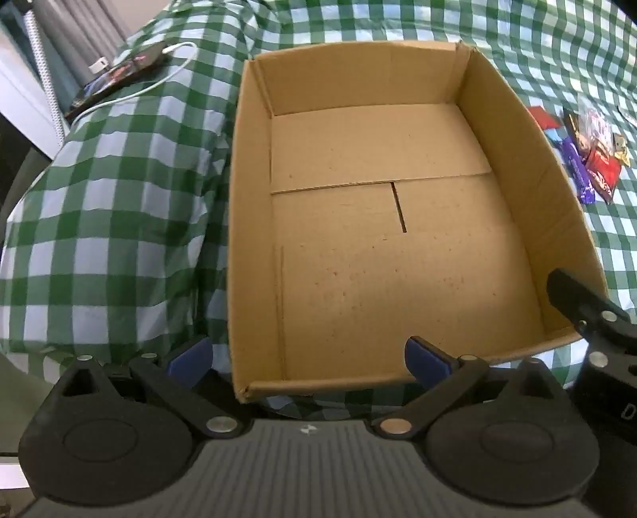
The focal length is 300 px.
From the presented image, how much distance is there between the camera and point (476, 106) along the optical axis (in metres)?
0.279

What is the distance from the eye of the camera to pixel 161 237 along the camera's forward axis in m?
0.244

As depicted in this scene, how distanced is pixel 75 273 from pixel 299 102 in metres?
0.323

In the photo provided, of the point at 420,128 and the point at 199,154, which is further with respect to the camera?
the point at 420,128

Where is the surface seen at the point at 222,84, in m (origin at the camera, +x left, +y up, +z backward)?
(0.115, 0.238, -0.322)

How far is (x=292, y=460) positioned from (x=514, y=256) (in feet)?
0.979

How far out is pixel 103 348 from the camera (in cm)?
19.1

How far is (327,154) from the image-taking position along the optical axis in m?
0.325

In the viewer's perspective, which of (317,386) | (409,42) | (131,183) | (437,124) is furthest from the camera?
(437,124)

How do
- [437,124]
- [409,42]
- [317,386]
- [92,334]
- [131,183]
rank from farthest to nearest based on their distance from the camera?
1. [437,124]
2. [409,42]
3. [131,183]
4. [92,334]
5. [317,386]

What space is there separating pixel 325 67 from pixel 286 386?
0.331 m

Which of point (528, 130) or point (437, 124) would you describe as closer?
point (528, 130)

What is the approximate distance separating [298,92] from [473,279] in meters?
0.297

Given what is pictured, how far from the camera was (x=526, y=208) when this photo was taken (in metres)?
0.236

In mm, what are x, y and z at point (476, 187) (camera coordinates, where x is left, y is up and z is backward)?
(-185, 88, -285)

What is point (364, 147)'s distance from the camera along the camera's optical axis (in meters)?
0.323

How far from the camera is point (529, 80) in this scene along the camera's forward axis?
0.361 meters

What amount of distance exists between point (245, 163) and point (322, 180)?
0.347 ft

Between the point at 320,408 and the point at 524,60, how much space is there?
2.371ft

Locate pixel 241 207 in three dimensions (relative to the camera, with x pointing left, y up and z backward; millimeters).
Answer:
(51, 43, -212)

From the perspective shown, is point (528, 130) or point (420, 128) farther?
point (420, 128)

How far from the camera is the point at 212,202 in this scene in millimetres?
298

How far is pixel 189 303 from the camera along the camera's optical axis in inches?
9.95
